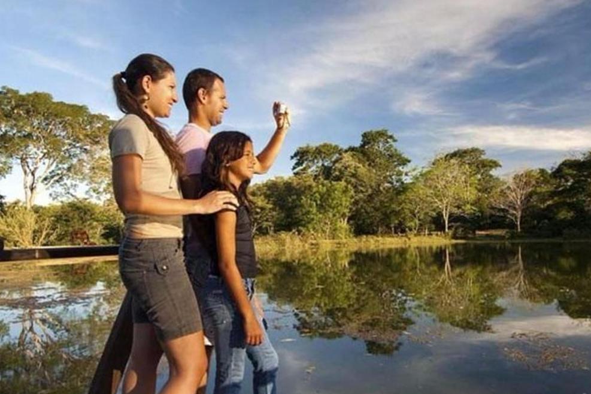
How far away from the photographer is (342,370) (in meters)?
3.87

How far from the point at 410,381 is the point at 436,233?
76.4 ft

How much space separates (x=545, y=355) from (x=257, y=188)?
2117 cm

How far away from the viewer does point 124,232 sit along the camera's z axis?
1.30 m

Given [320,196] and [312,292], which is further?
[320,196]

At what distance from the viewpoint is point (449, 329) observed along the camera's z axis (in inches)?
206

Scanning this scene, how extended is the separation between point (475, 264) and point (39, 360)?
1059 centimetres

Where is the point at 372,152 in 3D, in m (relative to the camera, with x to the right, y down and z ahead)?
(5.21, -2.99, 30.93)

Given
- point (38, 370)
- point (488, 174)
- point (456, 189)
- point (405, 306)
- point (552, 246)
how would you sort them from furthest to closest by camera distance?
1. point (488, 174)
2. point (456, 189)
3. point (552, 246)
4. point (405, 306)
5. point (38, 370)

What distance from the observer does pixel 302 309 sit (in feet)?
21.8

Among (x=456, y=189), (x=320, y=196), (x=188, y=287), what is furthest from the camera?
(x=456, y=189)

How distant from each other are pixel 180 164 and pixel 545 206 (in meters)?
26.7

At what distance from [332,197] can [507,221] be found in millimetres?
11759

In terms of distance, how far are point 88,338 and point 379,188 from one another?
2336 centimetres

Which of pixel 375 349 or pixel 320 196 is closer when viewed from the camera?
pixel 375 349

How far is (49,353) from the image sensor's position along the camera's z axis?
4.45 m

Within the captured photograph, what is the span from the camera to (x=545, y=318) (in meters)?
5.67

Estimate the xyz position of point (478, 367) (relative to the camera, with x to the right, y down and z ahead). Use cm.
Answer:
(156, 146, 384)

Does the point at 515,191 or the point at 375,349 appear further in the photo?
the point at 515,191

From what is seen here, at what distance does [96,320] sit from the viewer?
577cm

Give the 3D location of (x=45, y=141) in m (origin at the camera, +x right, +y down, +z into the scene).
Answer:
(-9.95, -2.22, 18.78)

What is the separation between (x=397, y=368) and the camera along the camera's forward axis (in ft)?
12.7

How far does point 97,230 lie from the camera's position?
17347 mm
